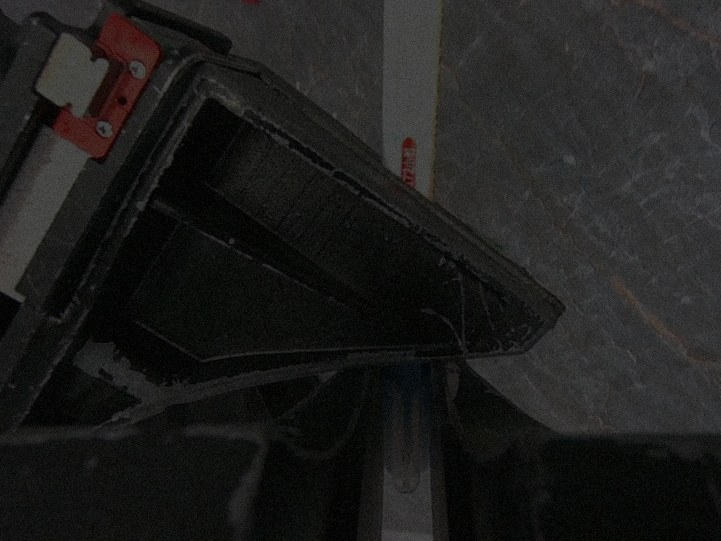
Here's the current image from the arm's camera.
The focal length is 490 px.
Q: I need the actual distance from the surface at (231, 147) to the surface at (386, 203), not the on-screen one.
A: About 3.1 cm.
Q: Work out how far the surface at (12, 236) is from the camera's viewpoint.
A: Close to 8.3 cm.
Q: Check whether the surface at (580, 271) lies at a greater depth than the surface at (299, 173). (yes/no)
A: Yes.
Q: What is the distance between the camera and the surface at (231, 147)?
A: That's 9.4 cm.
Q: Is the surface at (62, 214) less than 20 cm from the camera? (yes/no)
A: Yes.
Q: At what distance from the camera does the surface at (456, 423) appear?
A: 7.5 cm or so.
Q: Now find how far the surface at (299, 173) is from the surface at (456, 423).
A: Just about 5.3 cm.
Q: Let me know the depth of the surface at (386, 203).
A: The camera is 9.3 cm from the surface at (386, 203).
